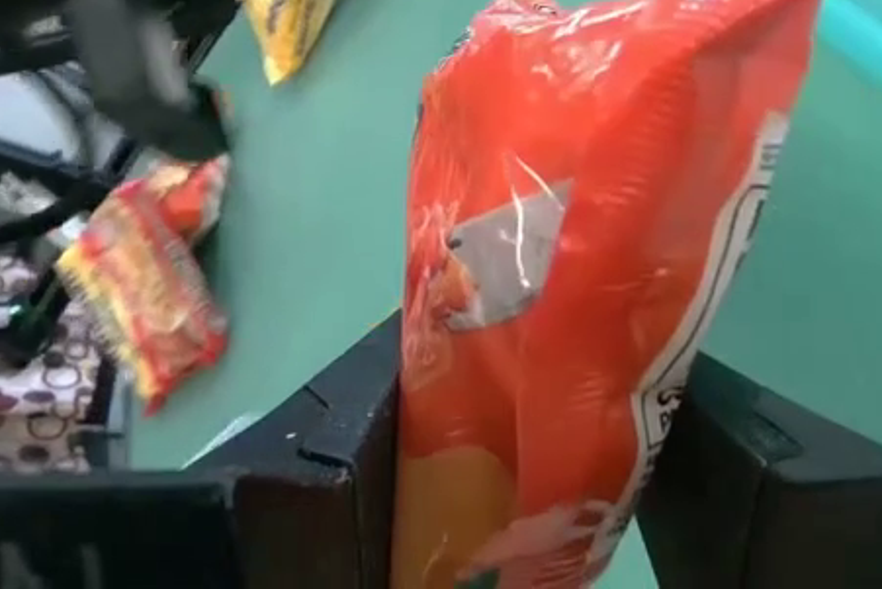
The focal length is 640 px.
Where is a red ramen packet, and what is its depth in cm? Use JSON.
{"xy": [577, 257], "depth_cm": 6.3}
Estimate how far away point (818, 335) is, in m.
0.180
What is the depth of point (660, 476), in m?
0.083
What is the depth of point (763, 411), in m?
0.070
